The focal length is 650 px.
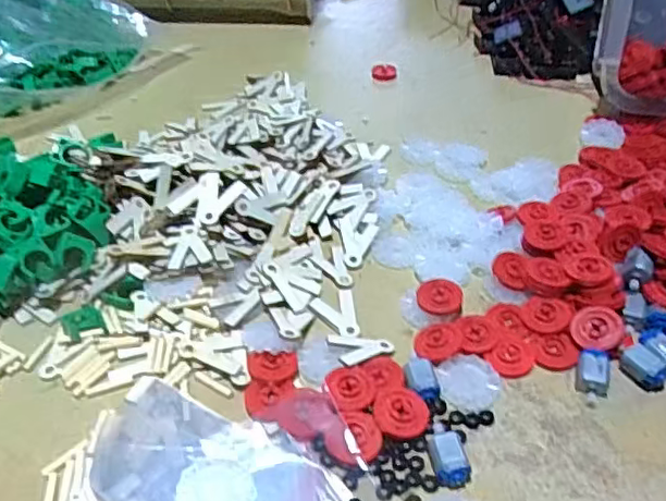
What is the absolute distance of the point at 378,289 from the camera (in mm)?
480

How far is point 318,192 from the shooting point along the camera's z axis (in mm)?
529

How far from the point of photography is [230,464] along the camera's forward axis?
370 millimetres

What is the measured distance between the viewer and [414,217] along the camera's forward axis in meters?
0.530

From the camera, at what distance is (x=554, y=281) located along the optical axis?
17.99 inches

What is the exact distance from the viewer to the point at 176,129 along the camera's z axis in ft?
2.039

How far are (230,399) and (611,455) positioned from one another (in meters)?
0.229

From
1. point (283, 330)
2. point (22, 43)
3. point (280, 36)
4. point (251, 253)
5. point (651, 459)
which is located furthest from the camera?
point (280, 36)

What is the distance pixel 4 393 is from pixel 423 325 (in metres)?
0.277

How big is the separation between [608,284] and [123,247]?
1.149 feet

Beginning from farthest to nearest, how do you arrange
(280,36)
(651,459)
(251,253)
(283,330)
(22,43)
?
(280,36) → (22,43) → (251,253) → (283,330) → (651,459)

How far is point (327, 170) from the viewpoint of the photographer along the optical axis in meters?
0.559

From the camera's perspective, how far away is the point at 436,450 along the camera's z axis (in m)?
0.366

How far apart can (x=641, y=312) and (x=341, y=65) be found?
0.444 meters

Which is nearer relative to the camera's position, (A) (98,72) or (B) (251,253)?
(B) (251,253)

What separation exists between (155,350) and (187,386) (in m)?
0.038

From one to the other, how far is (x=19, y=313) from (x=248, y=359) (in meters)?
0.174

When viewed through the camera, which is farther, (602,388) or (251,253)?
(251,253)

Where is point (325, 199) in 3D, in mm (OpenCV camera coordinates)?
(-6, -41, 525)

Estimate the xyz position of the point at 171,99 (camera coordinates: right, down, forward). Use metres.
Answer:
(-0.172, -0.161, 0.689)

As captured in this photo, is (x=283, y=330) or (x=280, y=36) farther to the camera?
(x=280, y=36)

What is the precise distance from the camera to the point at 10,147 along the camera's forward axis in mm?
607

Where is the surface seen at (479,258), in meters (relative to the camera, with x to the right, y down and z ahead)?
(0.111, 0.006, 0.491)
